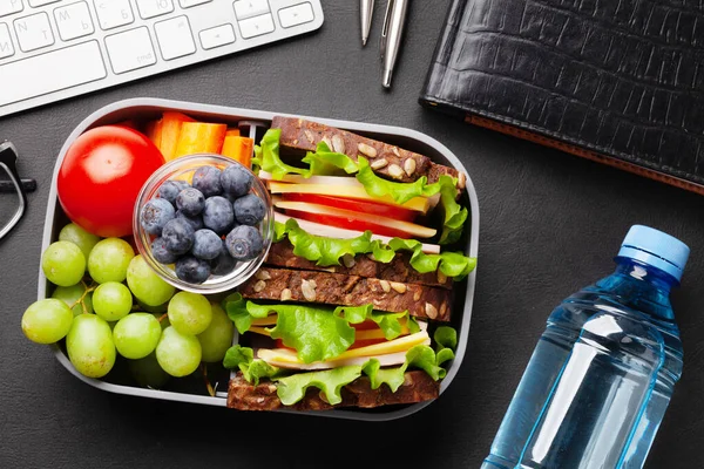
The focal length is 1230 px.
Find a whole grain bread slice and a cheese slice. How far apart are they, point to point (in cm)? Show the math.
Whole grain bread slice: pixel (347, 291), depth ≈ 53.4 cm
Cheese slice: pixel (345, 357), depth ≈ 53.6 cm
Difference across the image ≈ 2.9 cm
Depth difference = 53.6 - 53.4 = 0.2 cm
Distance = √(difference across the image² + depth difference²) = √(2.9² + 0.2²) = 2.9 cm
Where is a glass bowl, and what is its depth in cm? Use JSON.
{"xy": [187, 175], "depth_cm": 53.8}
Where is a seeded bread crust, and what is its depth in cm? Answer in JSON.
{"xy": [350, 394], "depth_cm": 54.0}
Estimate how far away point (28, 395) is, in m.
0.59
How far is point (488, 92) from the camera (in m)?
0.58
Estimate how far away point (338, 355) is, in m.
0.53
